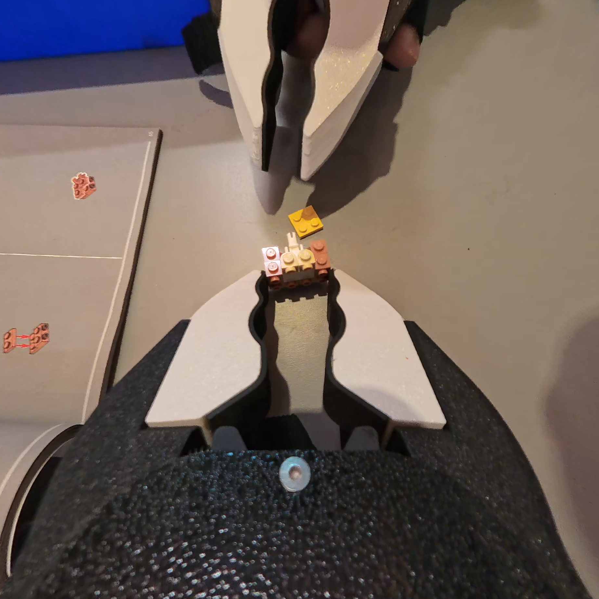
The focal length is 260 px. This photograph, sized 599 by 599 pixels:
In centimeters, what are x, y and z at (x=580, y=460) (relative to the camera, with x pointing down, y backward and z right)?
(7.9, -12.9, 13.7)

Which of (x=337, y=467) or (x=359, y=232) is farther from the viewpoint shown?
(x=359, y=232)

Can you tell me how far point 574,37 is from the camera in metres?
0.196

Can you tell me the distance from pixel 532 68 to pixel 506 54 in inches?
0.82

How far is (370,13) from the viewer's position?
3.86 inches

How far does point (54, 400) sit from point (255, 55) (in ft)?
0.610

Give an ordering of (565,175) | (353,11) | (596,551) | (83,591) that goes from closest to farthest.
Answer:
(83,591) < (353,11) < (596,551) < (565,175)

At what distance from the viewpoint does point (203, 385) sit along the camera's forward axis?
0.230 feet

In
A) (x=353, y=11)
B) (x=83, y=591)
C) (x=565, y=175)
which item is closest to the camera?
(x=83, y=591)

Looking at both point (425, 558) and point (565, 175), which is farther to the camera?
point (565, 175)

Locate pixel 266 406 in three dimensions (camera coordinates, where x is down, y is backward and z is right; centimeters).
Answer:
(3.2, -7.8, -1.0)

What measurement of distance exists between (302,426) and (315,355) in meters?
0.036

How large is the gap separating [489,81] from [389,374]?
0.238m

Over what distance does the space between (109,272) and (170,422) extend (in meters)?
0.126

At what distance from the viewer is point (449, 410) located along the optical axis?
0.211 ft

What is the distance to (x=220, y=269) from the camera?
0.153 m

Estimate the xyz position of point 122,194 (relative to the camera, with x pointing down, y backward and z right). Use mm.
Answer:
(-65, -162, -111)

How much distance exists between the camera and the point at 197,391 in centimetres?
6.9

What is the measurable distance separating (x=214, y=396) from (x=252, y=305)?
40mm

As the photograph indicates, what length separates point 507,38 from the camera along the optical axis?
19.6cm

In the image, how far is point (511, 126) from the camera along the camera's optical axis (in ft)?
0.582

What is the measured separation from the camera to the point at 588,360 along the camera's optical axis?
0.141m

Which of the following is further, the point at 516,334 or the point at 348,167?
the point at 348,167
